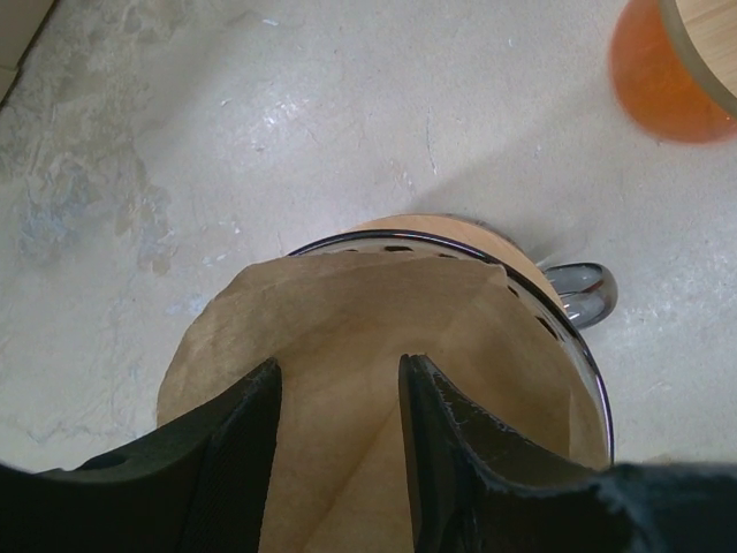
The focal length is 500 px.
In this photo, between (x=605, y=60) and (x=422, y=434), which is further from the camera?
(x=605, y=60)

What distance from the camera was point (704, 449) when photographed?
0.906 ft

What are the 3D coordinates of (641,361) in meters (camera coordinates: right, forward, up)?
(0.154, 0.275, -0.048)

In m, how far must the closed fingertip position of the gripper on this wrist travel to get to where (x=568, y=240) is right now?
0.176

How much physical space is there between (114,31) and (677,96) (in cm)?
32.2

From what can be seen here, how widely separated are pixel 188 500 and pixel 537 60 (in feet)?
0.873

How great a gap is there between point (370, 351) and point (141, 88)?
0.264m

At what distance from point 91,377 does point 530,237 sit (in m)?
0.314

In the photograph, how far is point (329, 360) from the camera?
13.0 centimetres

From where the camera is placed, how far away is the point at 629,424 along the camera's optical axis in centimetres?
28.2

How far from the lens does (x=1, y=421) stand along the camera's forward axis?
14.93 inches

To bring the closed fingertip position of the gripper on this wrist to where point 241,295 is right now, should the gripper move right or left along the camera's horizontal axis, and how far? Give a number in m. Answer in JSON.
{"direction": "left", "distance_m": 0.026}

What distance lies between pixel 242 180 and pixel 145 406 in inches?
6.94

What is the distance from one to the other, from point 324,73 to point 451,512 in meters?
0.262

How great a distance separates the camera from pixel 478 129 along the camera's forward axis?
0.890 ft

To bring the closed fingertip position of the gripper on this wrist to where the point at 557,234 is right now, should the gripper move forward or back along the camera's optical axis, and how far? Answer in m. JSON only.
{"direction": "forward", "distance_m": 0.124}

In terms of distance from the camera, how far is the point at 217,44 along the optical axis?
0.293 metres

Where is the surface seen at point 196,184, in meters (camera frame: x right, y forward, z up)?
(-0.108, 0.311, 0.057)

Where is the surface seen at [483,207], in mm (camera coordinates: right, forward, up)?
(65, 278, 39)

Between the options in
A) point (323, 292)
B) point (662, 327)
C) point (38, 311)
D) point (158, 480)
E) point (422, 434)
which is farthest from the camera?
point (38, 311)

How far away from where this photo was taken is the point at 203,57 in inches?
11.64

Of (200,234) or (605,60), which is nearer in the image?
(605,60)

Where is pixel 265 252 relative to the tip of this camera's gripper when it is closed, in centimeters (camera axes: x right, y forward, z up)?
(-5.8, 16.2, 4.0)

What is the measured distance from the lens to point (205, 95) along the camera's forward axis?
0.299 m

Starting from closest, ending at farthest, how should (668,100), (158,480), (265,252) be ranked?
(158,480) → (668,100) → (265,252)

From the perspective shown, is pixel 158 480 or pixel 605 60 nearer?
pixel 158 480

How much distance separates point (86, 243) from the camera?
33.5 cm
